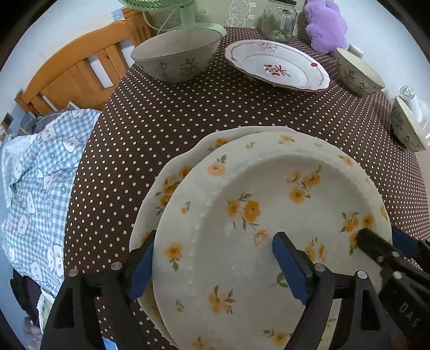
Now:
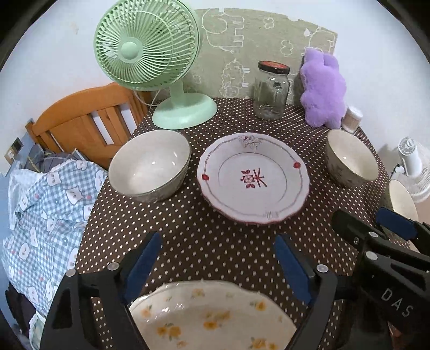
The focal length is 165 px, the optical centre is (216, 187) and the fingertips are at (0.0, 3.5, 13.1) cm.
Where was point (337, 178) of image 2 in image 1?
[350, 83]
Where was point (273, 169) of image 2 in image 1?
[293, 67]
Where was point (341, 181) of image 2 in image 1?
[353, 87]
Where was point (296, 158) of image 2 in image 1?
[312, 60]
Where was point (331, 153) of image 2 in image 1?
[343, 60]
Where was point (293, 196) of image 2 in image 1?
[317, 83]
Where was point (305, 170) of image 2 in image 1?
[323, 68]
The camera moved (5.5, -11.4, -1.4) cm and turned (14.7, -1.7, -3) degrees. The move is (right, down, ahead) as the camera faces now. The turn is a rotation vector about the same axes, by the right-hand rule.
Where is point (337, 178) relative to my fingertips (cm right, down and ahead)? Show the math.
Same point in image 1: (350, 83)
Lens distortion: too large to triangulate
Depth ≈ 22.9 cm
Right of the camera ≈ 20.8 cm
Down from the camera ≈ -1.6 cm
From the fingertips = (right, down, depth) - fingertips = (20.8, -1.6, 22.9) - (0.0, 3.5, 13.1) = (20.8, -5.1, 9.8) cm
Between the fingers? no
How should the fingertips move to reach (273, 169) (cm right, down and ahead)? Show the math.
Same point in image 1: (293, 67)
Lens distortion: too large to triangulate
Depth ≈ 27.0 cm
Right of the camera ≈ 9.7 cm
Down from the camera ≈ -3.2 cm
From the fingertips = (right, down, depth) - fingertips = (9.7, -3.2, 27.0) - (0.0, 3.5, 13.1) = (9.7, -6.7, 13.9) cm
Between the fingers? no
